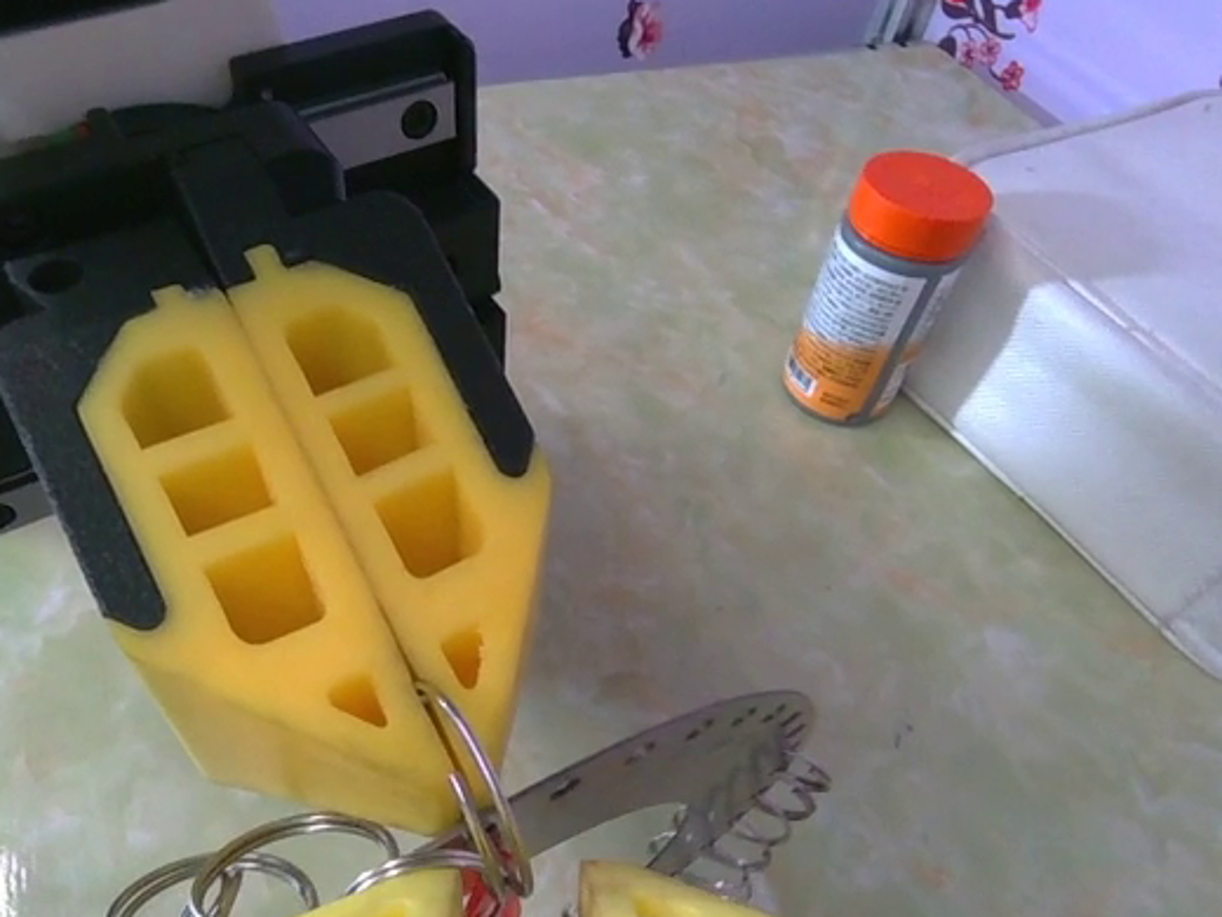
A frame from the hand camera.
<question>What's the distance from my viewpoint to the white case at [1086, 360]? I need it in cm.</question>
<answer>35.2</answer>
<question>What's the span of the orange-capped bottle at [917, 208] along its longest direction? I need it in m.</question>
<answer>0.116</answer>
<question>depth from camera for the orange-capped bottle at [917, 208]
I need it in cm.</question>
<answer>34.5</answer>
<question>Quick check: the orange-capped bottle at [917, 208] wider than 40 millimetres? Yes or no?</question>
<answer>yes</answer>
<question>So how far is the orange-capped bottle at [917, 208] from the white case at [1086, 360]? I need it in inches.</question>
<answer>3.5</answer>
